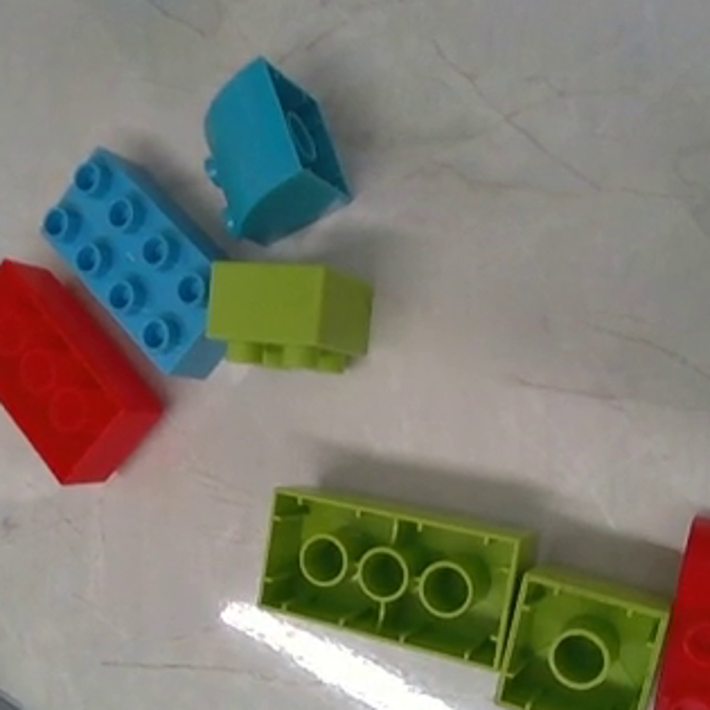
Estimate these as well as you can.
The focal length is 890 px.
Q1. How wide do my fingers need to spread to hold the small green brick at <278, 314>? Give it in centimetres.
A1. About 2.4 centimeters.

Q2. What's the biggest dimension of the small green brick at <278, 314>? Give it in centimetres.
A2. It's 4.1 centimeters long.

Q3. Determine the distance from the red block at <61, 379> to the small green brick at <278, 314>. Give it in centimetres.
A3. It comes to 7.7 centimeters.

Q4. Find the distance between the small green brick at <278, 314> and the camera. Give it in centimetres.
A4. Maybe 21.3 centimeters.

